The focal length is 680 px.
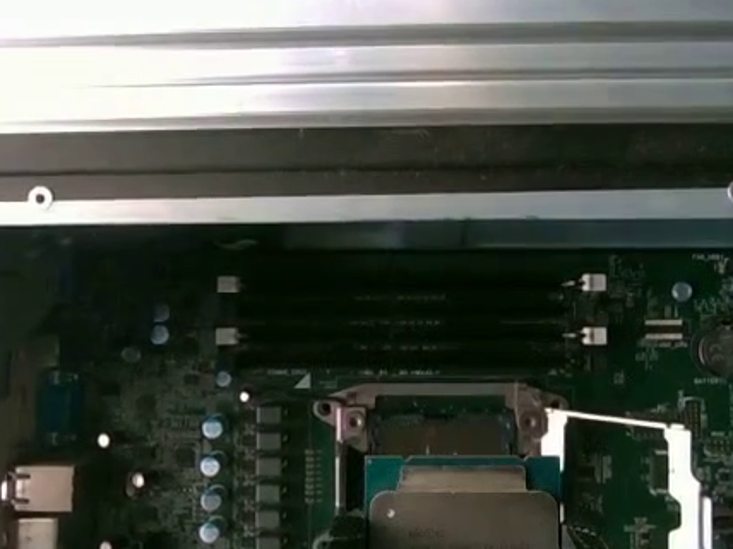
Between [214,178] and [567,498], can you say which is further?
[567,498]

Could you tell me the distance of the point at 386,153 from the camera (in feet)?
0.433

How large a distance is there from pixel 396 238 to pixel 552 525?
0.142 meters

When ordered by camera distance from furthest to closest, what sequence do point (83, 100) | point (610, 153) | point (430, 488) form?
point (83, 100)
point (430, 488)
point (610, 153)

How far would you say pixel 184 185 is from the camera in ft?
0.448

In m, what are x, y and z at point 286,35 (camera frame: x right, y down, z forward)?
(-0.037, -0.111, 0.317)

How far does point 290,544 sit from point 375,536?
0.142m

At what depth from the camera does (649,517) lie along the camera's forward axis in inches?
10.33

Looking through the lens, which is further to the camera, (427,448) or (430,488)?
(427,448)

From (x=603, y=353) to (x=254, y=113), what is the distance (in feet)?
0.619

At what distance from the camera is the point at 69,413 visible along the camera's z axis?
0.287m

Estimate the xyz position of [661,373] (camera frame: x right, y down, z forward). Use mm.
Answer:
(120, 40, 266)

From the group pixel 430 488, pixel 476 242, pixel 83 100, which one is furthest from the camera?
pixel 83 100

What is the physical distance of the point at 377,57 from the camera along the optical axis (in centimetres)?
31.1

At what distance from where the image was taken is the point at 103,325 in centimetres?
29.2

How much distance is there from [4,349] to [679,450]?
227 mm

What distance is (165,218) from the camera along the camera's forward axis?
0.137 m

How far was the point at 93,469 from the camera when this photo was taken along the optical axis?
0.898 feet

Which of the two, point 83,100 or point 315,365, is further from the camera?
point 83,100

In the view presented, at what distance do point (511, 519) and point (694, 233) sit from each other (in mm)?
144

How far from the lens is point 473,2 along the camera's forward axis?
1.007ft

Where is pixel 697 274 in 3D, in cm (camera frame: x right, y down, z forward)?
(13.6, 0.0, 26.8)
